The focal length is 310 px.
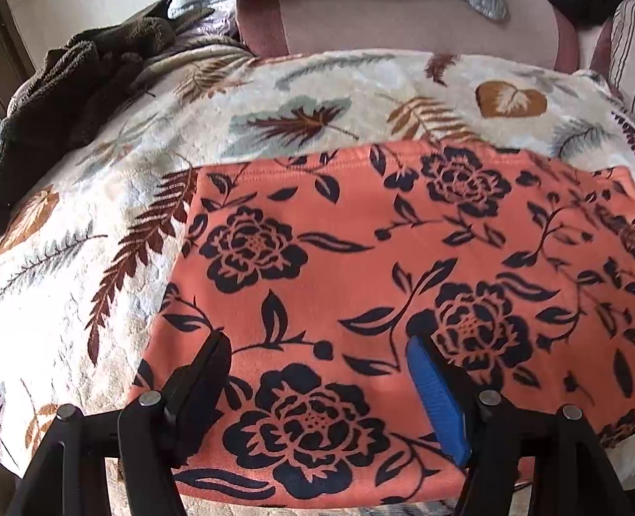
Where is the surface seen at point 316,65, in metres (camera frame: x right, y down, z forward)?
(-0.002, -0.314, 0.433)

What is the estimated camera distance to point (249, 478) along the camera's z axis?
111 millimetres

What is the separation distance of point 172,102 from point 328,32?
1.077 feet

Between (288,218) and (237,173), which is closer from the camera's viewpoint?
(288,218)

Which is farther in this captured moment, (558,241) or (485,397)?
(558,241)

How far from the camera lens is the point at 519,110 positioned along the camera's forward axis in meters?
0.335

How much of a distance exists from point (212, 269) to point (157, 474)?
0.157 metres

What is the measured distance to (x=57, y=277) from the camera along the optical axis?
0.760 ft

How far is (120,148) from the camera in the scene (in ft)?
1.143

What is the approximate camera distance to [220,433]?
0.417ft

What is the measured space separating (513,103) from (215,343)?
0.480m

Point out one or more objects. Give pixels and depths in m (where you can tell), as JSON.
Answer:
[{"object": "cream leaf-patterned blanket", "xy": [83, 273], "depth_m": 0.228}, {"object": "dark brown towel", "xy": [67, 97]}, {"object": "pink cushion", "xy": [408, 22], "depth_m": 0.450}]

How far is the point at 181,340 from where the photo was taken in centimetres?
16.0

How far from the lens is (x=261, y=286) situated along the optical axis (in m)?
0.185

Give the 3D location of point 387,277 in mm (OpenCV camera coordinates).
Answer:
(42, 12, 182)

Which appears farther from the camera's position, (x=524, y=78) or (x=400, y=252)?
(x=524, y=78)

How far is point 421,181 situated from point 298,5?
19.11 inches

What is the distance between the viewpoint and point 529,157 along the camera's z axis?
228mm
